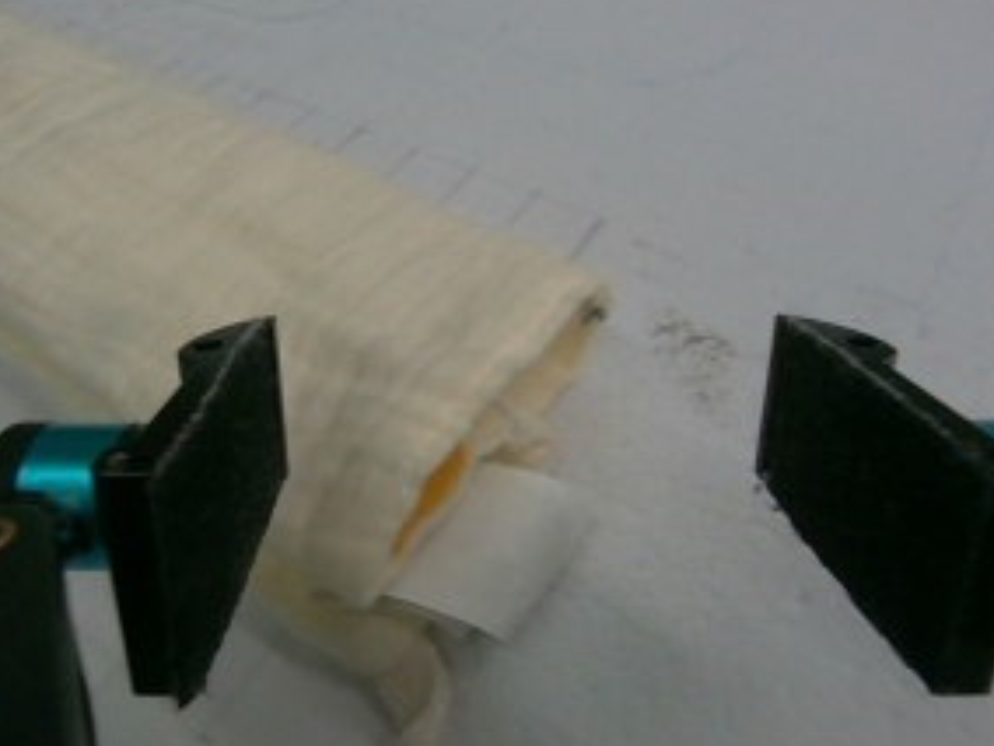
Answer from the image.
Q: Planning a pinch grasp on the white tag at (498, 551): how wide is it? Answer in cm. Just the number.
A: 2.1
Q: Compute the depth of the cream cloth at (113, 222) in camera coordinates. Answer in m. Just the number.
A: 0.180
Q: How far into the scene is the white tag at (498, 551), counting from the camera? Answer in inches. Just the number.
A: 5.4
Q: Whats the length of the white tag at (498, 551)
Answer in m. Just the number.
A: 0.034
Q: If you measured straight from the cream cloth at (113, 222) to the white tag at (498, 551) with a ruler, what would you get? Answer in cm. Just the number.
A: 11.8
